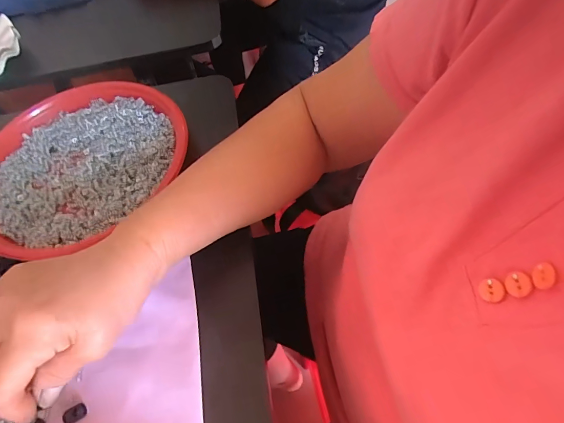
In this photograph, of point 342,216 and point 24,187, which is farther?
point 342,216

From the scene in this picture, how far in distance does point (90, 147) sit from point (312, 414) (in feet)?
2.08

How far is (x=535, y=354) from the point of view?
167 mm

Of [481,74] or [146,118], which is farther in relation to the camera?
[146,118]

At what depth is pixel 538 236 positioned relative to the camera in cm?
17.6

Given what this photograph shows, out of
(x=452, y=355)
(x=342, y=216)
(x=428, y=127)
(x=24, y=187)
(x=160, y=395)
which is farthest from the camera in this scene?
(x=342, y=216)

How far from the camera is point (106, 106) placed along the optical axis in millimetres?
423

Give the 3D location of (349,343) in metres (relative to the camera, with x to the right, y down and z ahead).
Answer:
(0.059, 0.117, 0.322)

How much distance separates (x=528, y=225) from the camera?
180mm

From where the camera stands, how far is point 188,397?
0.26 m

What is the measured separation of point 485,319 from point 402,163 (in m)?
0.11

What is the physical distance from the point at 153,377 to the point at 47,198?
0.23m

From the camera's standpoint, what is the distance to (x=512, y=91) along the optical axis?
18.8cm

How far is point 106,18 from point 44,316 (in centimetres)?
65.4

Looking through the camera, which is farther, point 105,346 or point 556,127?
point 105,346

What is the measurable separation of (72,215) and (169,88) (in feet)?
0.66

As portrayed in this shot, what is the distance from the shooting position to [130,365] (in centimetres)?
27.9

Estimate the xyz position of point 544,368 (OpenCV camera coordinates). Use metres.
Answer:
(0.113, 0.068, 0.162)

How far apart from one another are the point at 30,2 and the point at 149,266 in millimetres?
619

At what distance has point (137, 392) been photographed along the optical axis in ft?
0.88

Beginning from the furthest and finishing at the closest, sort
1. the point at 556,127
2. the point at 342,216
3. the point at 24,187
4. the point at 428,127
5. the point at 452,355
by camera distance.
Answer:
the point at 342,216 > the point at 24,187 > the point at 428,127 > the point at 452,355 > the point at 556,127

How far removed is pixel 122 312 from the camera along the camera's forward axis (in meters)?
0.23

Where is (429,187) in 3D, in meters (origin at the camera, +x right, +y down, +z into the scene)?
(0.090, -0.015, 0.224)
